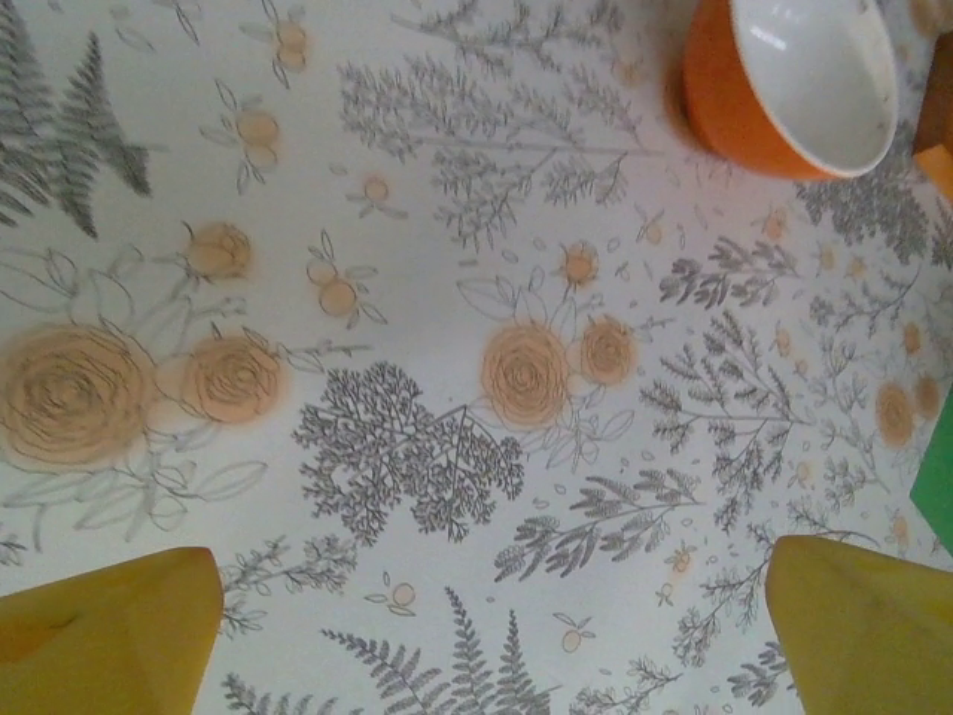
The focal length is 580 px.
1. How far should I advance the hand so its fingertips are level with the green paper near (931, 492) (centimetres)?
About 21.5cm along the axis.
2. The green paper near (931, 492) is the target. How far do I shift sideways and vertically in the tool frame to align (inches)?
Move 10.8in right and 6.2in down.
